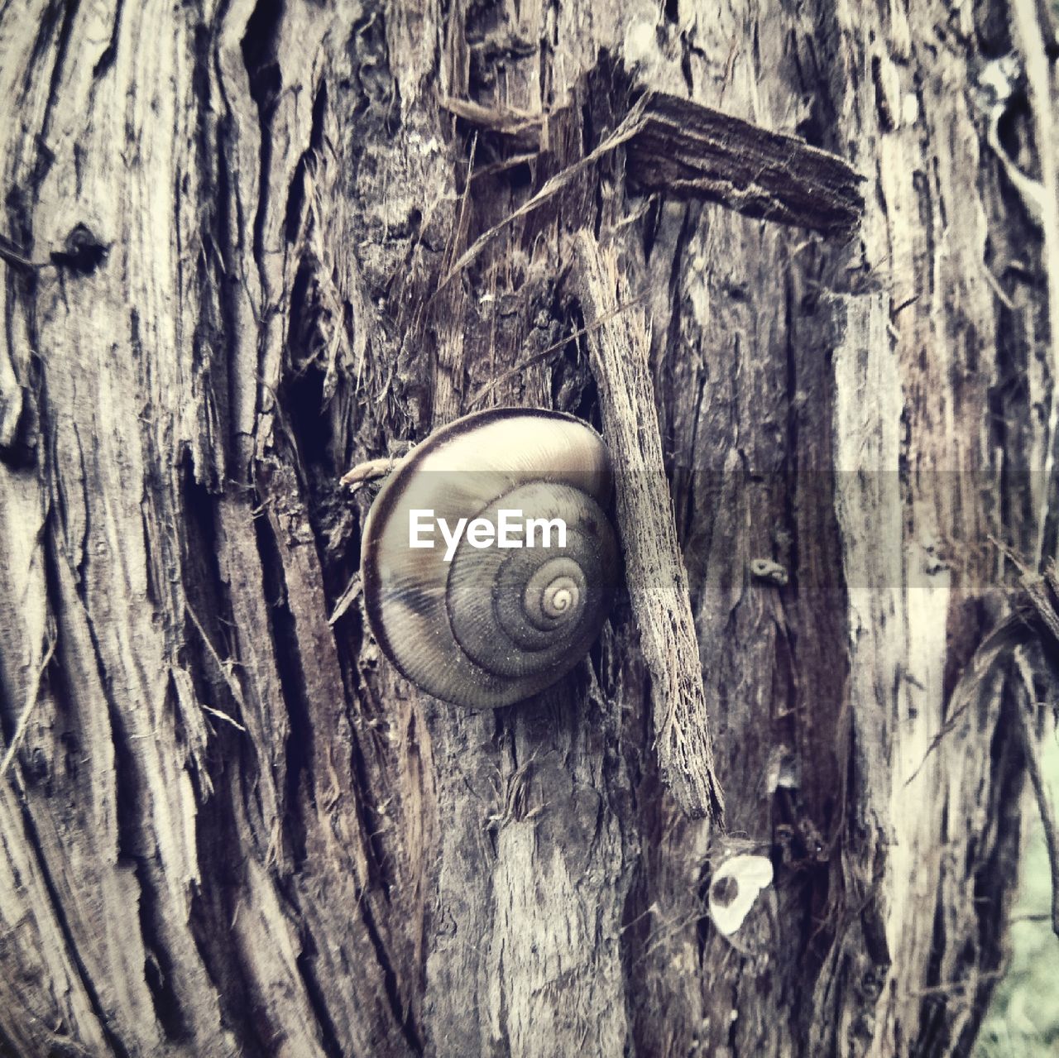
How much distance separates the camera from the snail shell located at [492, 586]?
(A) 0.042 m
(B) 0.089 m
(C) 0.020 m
(B) 0.089 m
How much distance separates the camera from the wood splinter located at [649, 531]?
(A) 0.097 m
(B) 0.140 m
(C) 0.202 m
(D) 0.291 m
(A) 0.097 m
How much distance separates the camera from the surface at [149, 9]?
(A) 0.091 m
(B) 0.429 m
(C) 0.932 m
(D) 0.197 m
(A) 0.091 m
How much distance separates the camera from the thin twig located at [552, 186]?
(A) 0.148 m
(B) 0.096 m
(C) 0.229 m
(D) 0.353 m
(B) 0.096 m
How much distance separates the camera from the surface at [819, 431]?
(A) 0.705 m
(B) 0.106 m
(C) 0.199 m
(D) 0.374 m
(B) 0.106 m
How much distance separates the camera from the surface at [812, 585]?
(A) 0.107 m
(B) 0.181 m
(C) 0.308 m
(A) 0.107 m
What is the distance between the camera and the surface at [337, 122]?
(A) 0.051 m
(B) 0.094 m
(B) 0.094 m
